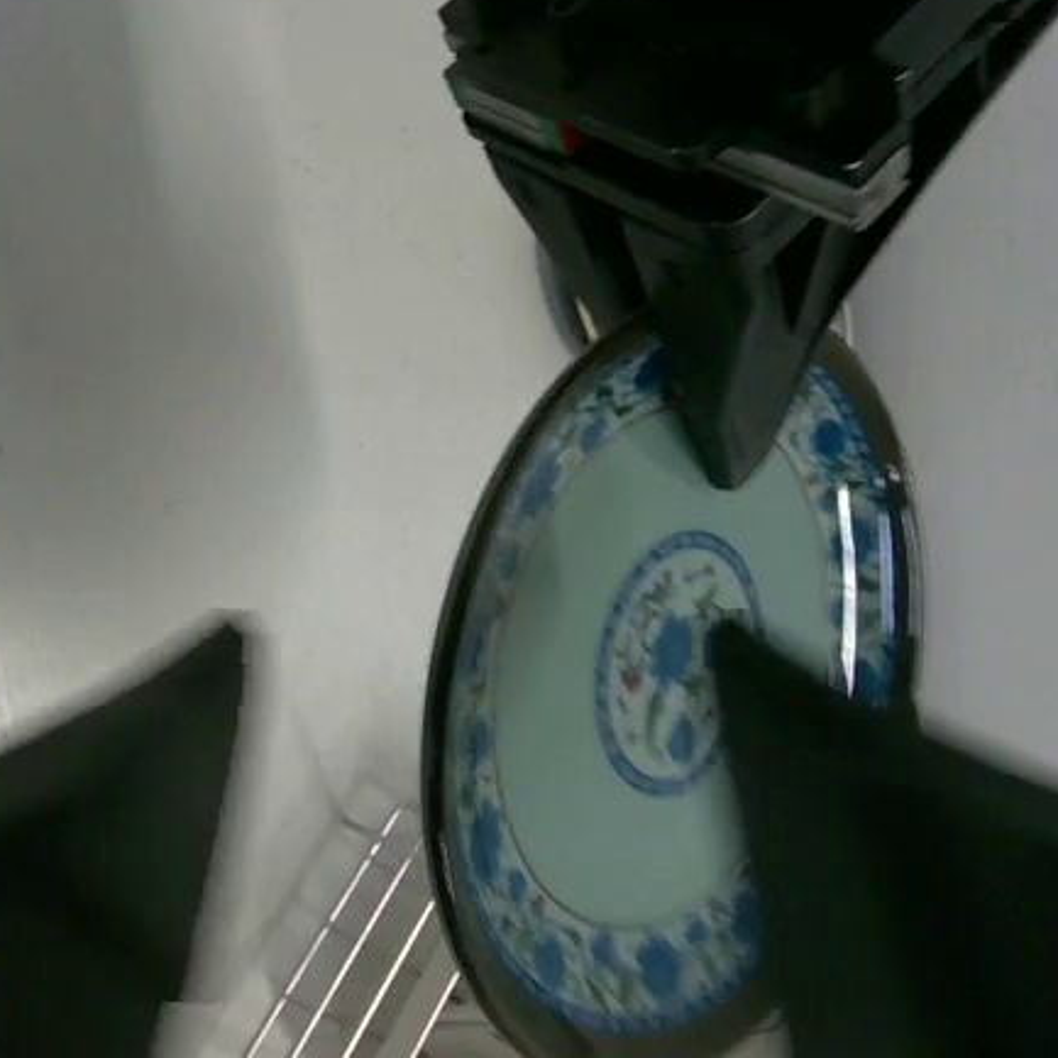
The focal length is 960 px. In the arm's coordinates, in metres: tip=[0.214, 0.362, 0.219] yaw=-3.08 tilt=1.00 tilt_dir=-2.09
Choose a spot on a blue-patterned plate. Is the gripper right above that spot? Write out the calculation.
Blue-patterned plate: pixel (587, 836)
Going straight down, the gripper lands at: (475, 629)
Offset right in the picture ~ 0.036 m
Offset up in the picture ~ -0.047 m
Picture right, in the arm's axes = (cos(yaw), sin(yaw)) = (cos(-3.08), sin(-3.08)) = (-0.998, -0.062)
Picture up, in the arm's axes = (-sin(yaw), cos(yaw)) = (0.062, -0.998)
Move = offset right * picture right + offset up * picture up = 0.036 * (-0.998, -0.062) + (-0.047) * (0.062, -0.998) = (-0.039, 0.045) m
Target = tip + move = (0.214, 0.362) + (-0.039, 0.045) = (0.175, 0.407) m
Length of the move = sqrt((-0.039)**2 + 0.045**2) = 0.060 m
Lined up (within 0.02 m)? 0.060 >= 0.02, so no
